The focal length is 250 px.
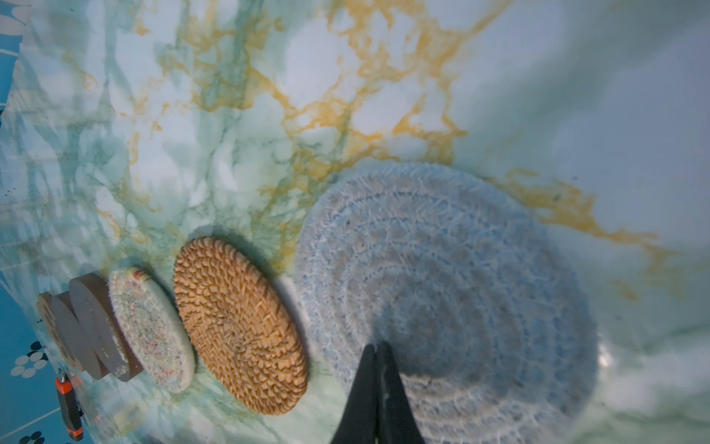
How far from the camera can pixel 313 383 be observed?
5.18 inches

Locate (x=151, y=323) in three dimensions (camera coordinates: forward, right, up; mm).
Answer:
(192, -174, -78)

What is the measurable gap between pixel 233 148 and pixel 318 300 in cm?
7.4

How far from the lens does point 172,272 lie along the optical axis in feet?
0.557

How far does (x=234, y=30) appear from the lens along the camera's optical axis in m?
0.095

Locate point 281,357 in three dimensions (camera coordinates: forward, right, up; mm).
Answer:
(126, -48, -68)

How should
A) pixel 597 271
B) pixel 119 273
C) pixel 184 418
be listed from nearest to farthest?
pixel 597 271 < pixel 119 273 < pixel 184 418

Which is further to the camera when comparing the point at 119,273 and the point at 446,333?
the point at 119,273

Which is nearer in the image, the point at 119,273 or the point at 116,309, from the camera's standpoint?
the point at 119,273

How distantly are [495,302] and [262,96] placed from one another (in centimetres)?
10.7

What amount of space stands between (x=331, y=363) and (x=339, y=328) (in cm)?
2.1

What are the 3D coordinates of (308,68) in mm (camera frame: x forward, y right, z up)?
(85, -23, 48)

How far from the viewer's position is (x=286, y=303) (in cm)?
12.4

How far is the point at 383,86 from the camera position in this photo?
0.076 m

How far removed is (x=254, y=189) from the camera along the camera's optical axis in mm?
112

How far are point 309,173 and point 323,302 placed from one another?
0.050 m

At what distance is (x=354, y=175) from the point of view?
8.6cm

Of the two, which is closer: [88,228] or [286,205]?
[286,205]

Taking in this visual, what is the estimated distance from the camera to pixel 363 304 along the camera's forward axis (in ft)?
0.302

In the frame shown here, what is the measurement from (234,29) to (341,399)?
162 mm

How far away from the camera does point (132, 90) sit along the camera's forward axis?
0.134 m

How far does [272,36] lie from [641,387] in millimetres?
153

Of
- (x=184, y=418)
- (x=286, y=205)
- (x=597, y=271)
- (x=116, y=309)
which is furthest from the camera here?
(x=184, y=418)
